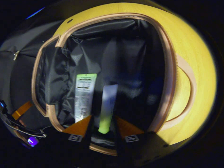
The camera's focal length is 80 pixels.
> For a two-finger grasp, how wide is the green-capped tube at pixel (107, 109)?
0.8 inches, roughly.
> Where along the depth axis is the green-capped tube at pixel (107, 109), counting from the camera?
About 4.7 inches.
